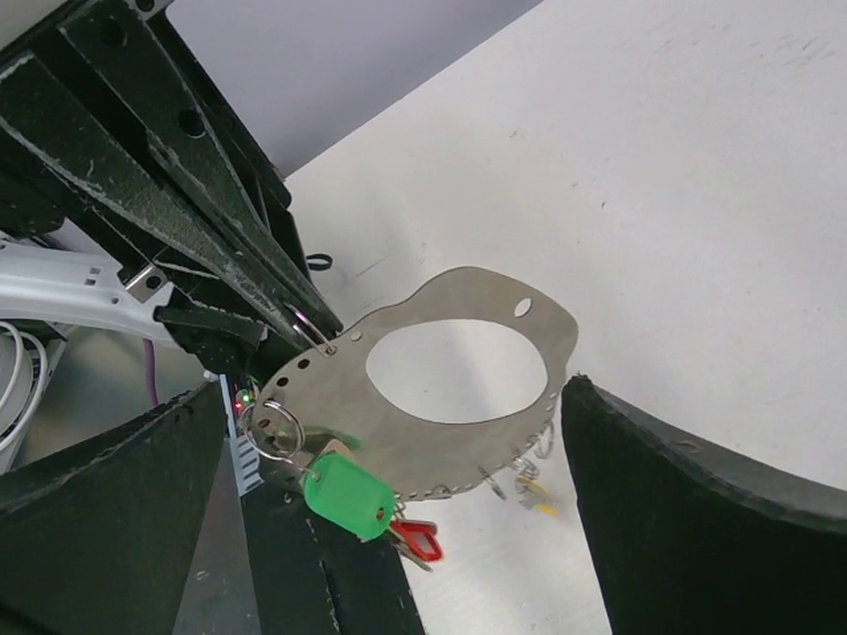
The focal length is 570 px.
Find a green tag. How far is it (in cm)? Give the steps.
Pixel: (347, 495)
Edges: (309, 472), (389, 520)
Size in pixels = √((389 − 309)² + (520 − 472)²) = 93 px
True size ≈ 3.2 cm
Depth = focal length × true size / size in pixels = 570 × 3.2 / 93 = 19.6 cm
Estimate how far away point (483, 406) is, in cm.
43.9
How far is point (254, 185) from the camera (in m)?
0.215
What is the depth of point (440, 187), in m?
0.570
